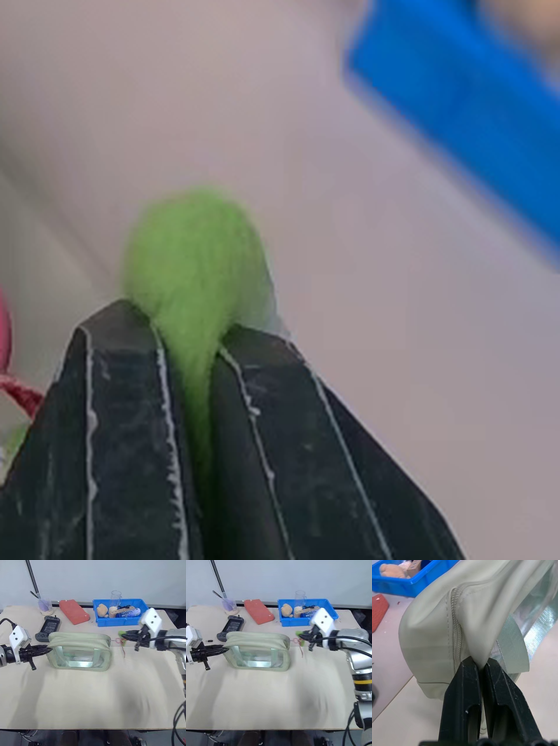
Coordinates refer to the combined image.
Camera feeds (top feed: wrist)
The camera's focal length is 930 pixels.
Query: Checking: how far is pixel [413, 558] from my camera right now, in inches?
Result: About 2.6 in
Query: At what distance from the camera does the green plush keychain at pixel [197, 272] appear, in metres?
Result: About 0.090 m
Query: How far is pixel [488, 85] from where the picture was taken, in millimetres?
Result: About 376 mm
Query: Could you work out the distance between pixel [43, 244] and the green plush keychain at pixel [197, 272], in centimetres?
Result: About 20.9 cm
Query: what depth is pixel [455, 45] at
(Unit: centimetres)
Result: About 37.3 cm
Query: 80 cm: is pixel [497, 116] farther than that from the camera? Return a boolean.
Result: False
